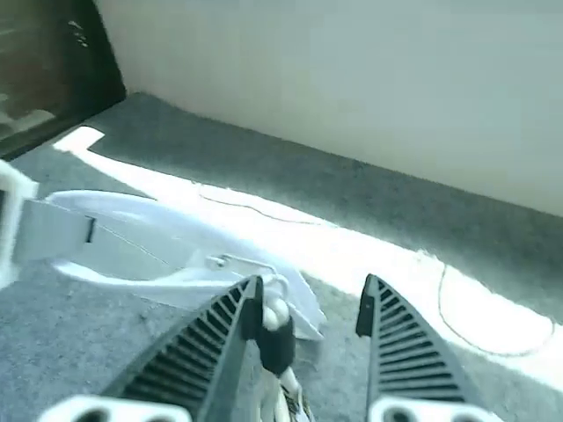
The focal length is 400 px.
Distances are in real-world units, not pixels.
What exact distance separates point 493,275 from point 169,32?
1.731 feet

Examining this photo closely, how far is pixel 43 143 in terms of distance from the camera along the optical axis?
0.627m

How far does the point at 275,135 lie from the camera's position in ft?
1.920

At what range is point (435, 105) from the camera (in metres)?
0.422

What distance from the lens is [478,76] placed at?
0.379m

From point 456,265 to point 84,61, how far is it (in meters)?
0.643

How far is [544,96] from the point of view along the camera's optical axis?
0.358 m

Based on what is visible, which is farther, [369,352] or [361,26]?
[361,26]

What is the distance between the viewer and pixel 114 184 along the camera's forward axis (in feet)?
1.747

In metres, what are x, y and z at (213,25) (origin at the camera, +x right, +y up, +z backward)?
(-0.104, 0.245, -0.523)

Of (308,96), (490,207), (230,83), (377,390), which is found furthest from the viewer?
(230,83)

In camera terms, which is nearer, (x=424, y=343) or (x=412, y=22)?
(x=424, y=343)

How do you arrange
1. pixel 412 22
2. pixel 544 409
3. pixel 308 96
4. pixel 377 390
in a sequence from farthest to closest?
pixel 308 96, pixel 412 22, pixel 544 409, pixel 377 390

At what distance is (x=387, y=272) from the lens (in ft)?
1.269

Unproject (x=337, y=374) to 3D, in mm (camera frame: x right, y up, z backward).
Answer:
(36, -130, -317)

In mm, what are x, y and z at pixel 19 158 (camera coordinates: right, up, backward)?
(-410, 80, -598)

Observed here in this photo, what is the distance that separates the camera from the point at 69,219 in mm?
165

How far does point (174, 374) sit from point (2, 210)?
0.095 metres

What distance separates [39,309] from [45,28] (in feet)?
1.437

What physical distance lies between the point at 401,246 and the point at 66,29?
597 millimetres

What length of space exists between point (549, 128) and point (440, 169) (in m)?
0.119

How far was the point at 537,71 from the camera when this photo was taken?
350 mm
